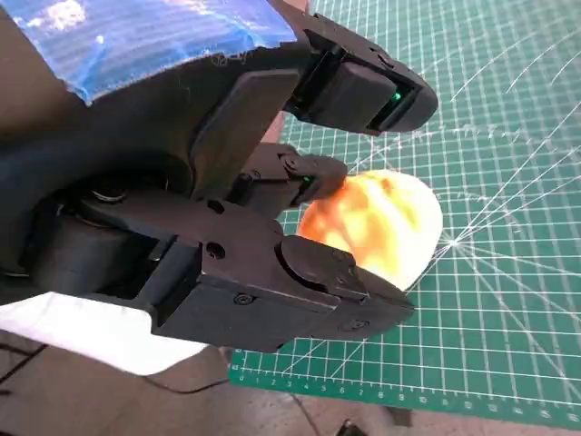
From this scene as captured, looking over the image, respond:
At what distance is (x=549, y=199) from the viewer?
191 millimetres

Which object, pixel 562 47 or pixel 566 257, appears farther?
pixel 562 47

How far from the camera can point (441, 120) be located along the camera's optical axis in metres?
0.24

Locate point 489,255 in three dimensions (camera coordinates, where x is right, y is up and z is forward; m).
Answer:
(0.106, -0.019, 0.188)

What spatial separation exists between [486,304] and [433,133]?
0.397 ft

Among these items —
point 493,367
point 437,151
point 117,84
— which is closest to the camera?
point 117,84

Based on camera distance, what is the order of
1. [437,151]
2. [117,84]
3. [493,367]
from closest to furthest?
1. [117,84]
2. [493,367]
3. [437,151]

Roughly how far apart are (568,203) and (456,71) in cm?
12.9

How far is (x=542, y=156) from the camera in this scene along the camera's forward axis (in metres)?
0.20

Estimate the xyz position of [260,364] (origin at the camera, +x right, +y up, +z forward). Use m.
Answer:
(-0.017, -0.082, 0.202)

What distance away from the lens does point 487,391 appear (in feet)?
0.52

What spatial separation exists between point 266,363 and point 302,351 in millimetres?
22

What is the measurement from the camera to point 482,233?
0.640 ft

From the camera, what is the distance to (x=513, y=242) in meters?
0.19

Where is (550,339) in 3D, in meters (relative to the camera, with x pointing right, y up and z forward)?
(0.118, -0.054, 0.159)

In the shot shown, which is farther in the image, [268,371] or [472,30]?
[472,30]

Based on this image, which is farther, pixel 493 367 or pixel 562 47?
pixel 562 47

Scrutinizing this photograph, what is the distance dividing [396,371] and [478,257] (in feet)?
0.24

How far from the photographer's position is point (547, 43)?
0.24m

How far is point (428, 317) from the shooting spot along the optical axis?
0.18 meters

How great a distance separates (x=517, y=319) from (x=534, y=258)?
34 millimetres

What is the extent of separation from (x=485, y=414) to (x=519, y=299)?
5.6 centimetres

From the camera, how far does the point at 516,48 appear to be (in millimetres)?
252
